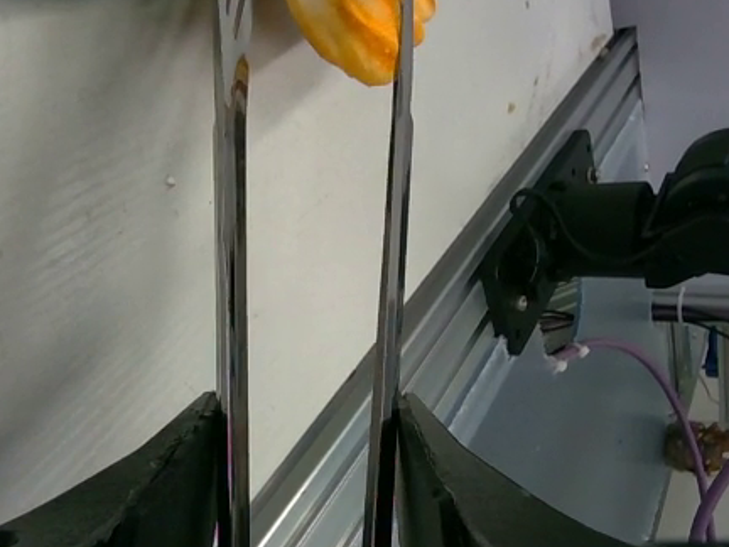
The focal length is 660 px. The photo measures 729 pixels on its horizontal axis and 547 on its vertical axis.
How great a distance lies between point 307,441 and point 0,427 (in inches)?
4.94

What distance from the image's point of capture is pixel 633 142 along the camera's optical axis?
2.107 feet

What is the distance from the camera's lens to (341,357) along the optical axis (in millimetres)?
280

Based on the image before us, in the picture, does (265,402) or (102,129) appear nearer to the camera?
(102,129)

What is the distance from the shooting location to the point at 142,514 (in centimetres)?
8.4

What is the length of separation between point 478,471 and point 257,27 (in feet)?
0.601

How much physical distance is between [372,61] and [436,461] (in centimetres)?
13.6

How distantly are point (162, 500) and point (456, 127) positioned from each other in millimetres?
298

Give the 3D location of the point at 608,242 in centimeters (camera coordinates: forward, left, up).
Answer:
(40.1, -14.8, 1.9)

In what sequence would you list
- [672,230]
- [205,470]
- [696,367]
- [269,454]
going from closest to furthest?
1. [205,470]
2. [269,454]
3. [672,230]
4. [696,367]

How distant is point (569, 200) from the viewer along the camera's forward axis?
420mm

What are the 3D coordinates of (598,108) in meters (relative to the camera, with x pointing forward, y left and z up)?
(0.551, -0.194, 0.136)

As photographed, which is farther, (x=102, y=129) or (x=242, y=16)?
(x=242, y=16)

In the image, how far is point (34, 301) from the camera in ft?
0.553

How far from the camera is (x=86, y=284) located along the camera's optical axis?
180mm

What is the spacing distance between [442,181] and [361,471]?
0.155 metres

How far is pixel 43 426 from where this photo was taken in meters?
0.171

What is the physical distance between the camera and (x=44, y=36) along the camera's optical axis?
0.554 ft

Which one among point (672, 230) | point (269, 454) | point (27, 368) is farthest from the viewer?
point (672, 230)

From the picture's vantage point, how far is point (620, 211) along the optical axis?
0.398 metres

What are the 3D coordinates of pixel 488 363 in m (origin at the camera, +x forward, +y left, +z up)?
(0.393, -0.074, -0.054)

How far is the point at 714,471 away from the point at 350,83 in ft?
2.536

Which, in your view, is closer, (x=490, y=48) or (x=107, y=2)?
(x=107, y=2)
